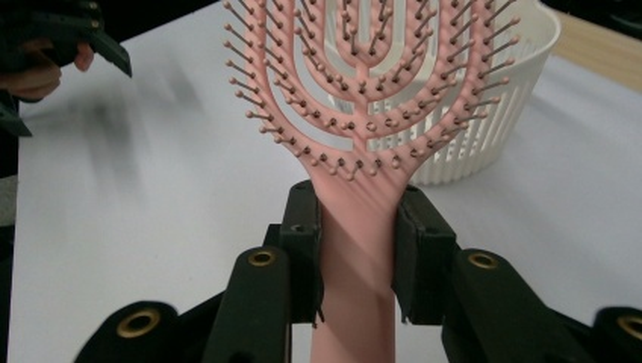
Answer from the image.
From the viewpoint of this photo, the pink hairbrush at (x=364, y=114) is 7 centimetres away.
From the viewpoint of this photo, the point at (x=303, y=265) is 7 centimetres away.
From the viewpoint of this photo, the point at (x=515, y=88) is 18 centimetres away.
